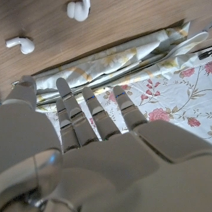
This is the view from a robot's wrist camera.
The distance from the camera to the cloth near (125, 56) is 24.0 cm.
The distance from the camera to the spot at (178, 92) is 63.6 cm.
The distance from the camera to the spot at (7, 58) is 16.6 cm.
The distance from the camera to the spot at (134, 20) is 20.9 cm.
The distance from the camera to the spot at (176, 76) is 63.9 cm.
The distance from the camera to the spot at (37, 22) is 13.2 cm.
